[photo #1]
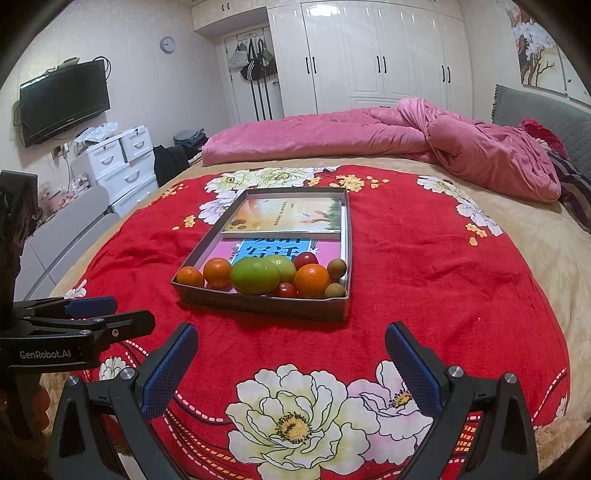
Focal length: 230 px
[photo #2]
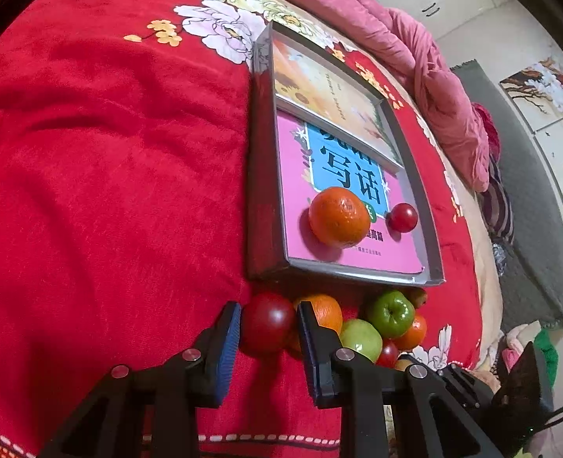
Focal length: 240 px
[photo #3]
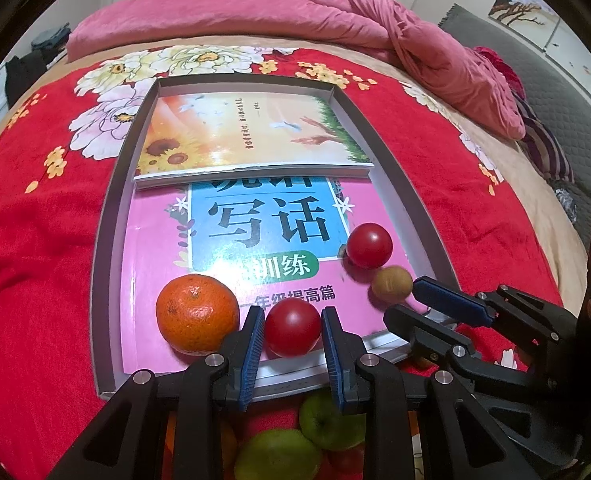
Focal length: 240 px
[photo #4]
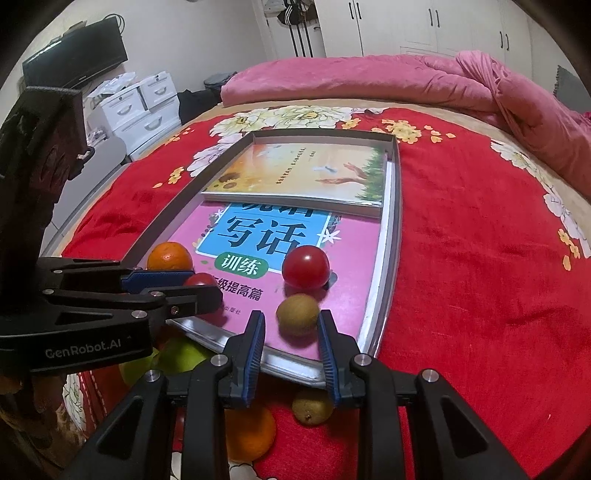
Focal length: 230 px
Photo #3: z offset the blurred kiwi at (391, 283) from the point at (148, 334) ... 31 mm.
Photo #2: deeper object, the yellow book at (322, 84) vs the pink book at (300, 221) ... The yellow book.
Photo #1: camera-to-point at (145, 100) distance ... 1410 mm.
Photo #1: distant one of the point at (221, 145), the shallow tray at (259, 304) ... The point at (221, 145).
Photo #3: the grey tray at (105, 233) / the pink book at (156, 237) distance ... 38 mm.
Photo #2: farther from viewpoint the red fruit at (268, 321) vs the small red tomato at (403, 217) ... The small red tomato.
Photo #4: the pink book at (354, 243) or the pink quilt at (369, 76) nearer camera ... The pink book.
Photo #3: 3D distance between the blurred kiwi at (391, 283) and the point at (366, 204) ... 84 mm.
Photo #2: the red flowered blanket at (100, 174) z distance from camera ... 99 mm.
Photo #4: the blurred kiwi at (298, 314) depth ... 122 mm.
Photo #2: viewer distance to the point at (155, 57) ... 126 mm.
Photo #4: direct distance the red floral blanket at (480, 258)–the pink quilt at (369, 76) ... 596 mm.
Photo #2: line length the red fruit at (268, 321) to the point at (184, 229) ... 62 mm.
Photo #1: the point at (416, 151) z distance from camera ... 683 mm.
